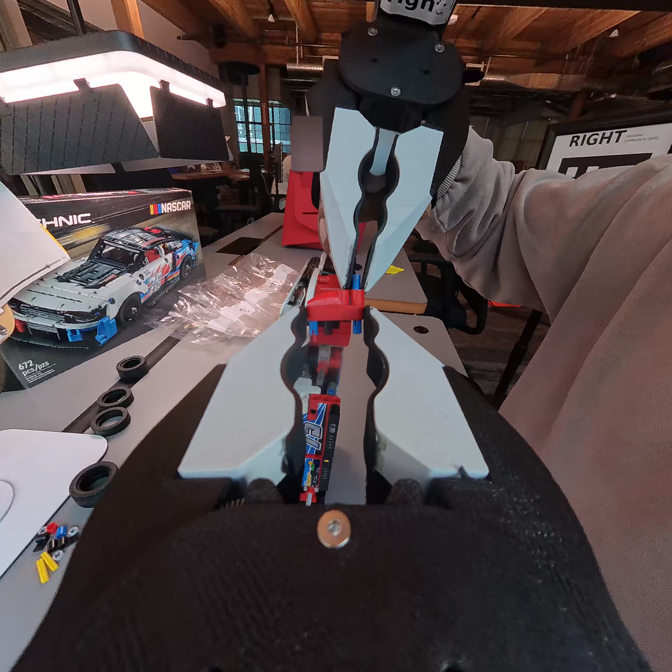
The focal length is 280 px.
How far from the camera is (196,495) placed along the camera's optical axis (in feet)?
0.19

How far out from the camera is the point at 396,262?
1.02 m

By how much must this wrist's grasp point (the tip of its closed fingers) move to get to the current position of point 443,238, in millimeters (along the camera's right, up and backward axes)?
(134, 107, -199)

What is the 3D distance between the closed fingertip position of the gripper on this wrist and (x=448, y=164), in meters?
0.10

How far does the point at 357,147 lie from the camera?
15.6cm

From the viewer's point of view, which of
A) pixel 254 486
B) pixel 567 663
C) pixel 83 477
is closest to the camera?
pixel 567 663

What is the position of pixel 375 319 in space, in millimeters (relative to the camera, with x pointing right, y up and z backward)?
(17, 7, -119)

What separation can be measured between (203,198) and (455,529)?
13.480ft

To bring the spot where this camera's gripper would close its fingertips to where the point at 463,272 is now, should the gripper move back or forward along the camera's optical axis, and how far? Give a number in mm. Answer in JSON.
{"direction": "forward", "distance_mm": 249}

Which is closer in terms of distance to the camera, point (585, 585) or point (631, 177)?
point (585, 585)

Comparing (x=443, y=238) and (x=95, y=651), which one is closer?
(x=95, y=651)

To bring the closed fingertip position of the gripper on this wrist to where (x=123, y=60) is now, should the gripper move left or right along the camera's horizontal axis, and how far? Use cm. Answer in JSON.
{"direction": "left", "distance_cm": 22.3}

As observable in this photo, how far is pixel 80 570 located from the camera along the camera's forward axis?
0.157 ft

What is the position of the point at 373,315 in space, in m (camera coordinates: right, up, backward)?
(0.016, 0.009, -0.122)

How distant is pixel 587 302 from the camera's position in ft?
0.95

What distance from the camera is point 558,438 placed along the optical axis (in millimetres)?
297

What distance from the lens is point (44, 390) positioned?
0.44 m

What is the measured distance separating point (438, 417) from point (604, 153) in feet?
2.71

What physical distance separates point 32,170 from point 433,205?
524 millimetres

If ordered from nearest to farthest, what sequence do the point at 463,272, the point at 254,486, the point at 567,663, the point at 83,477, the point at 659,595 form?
the point at 567,663 → the point at 254,486 → the point at 659,595 → the point at 83,477 → the point at 463,272

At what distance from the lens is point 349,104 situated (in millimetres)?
160

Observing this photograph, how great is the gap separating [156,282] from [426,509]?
2.217ft

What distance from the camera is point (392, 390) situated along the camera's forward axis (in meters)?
0.09

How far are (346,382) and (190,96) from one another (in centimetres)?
48.4

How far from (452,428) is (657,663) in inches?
11.70

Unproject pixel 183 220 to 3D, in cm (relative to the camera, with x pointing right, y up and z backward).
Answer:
(-32.6, 24.6, -60.2)

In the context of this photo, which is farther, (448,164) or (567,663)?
(448,164)
